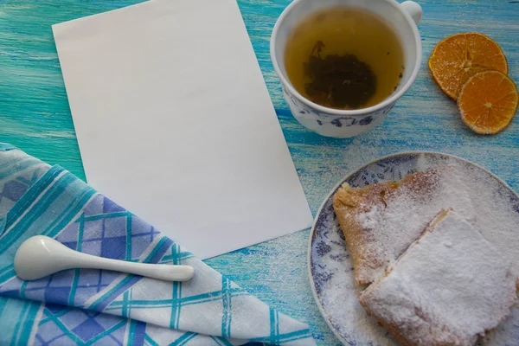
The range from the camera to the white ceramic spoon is 0.511 m.
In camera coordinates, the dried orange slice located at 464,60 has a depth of 0.568 m.
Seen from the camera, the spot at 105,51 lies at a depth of 0.590 m.
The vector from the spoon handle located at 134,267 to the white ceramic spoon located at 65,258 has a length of 0.049 m.
